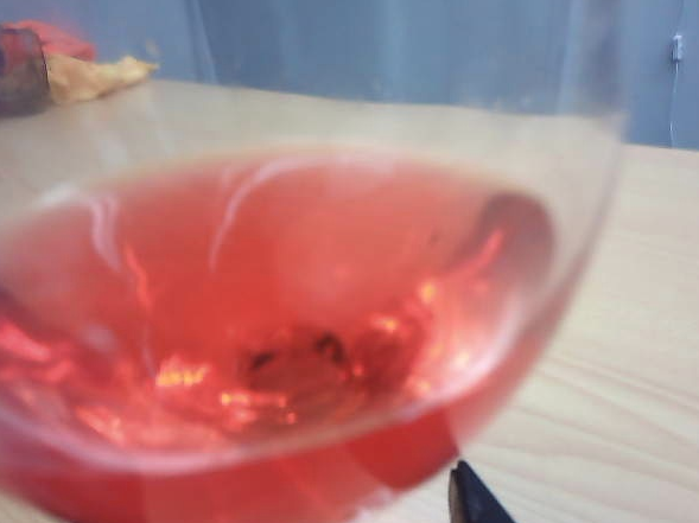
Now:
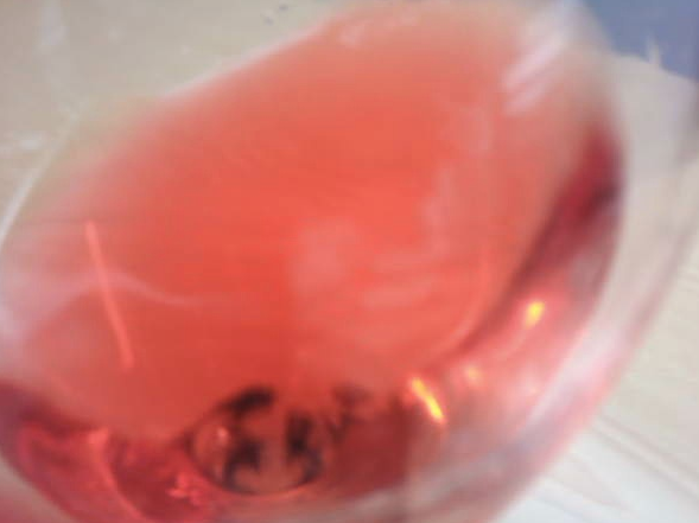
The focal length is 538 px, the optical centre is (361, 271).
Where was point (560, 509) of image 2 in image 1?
[661, 480]
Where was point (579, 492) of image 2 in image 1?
[680, 464]
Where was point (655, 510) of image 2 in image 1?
out of view
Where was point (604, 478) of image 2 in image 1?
out of view
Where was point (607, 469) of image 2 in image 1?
out of view
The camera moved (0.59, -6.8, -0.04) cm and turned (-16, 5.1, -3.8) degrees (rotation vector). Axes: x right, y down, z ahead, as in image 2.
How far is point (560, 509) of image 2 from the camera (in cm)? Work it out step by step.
Match in image 1: (661, 480)
Lens distortion: small
With the camera's turn undone = (661, 480) rotated by (16, -5.1, 3.8) degrees = (576, 331)
Parallax in y = 331 - 509 = -178 px
Pixels from centre = 331 - 271 = 60 px
Depth = (focal length · move down - pixels from centre · move ahead) / parallax = (538 · (-6.8) - 60 · (-0.04)) / (-178) = (-3658.4 - (-2.4)) / (-178) = -3656 / (-178) = 20.5 cm
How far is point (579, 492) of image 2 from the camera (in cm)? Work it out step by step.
Match in image 1: (680, 464)
Lens distortion: small
With the camera's turn undone = (680, 464) rotated by (16, -5.1, 3.8) degrees = (595, 318)
Parallax in y = 318 - 492 = -174 px
Pixels from centre = 318 - 271 = 47 px
Depth = (focal length · move down - pixels from centre · move ahead) / parallax = (538 · (-6.8) - 47 · (-0.04)) / (-174) = (-3658.4 - (-1.88)) / (-174) = -3656.52 / (-174) = 21.0 cm
